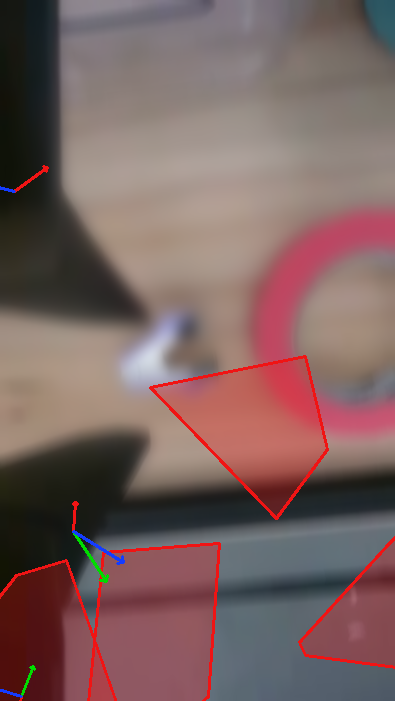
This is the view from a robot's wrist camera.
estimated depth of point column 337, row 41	0.176 meters
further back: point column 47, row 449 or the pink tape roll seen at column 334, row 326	The pink tape roll seen at column 334, row 326
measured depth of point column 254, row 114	0.185 meters
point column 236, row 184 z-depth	0.194 meters
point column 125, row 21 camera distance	0.174 meters
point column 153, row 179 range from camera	0.194 meters
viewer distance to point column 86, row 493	0.070 meters
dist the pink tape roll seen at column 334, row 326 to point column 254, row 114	0.125 meters
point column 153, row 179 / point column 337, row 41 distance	0.114 meters
